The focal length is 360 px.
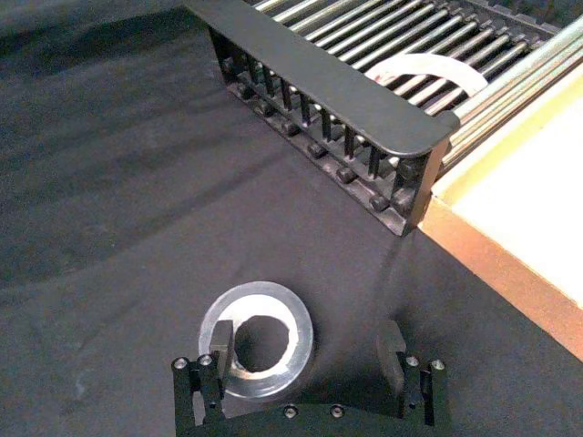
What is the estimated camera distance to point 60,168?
0.30 m

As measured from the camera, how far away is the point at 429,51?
310mm

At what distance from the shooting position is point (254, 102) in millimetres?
313

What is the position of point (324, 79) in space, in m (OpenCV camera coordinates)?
(0.016, -0.076, 0.189)

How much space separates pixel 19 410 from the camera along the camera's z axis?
20.2cm

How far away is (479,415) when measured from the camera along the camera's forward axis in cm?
17.4

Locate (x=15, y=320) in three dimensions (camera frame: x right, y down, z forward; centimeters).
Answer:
(-18.2, 6.3, 23.2)

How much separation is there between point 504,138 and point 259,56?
155 mm

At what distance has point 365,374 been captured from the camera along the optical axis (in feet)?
0.62

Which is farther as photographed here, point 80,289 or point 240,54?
point 240,54

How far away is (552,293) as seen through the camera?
169 mm

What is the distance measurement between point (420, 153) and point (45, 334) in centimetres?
24.5

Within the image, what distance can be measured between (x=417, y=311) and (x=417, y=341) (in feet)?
0.06

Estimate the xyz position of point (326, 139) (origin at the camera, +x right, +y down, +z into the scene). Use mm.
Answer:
(23, -60, 255)

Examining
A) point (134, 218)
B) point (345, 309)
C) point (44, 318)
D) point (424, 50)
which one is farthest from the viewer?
point (424, 50)

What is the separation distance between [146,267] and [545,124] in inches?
11.92

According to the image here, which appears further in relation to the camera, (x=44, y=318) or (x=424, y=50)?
(x=424, y=50)

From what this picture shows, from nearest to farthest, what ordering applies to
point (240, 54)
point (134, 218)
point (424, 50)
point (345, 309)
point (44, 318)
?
point (345, 309) < point (44, 318) < point (134, 218) < point (240, 54) < point (424, 50)

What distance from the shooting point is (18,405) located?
203 millimetres

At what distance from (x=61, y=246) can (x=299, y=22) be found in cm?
27.6

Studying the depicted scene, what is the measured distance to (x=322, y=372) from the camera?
0.19 meters

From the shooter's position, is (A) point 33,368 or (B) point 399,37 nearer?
(A) point 33,368

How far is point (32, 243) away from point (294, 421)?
25.1 centimetres
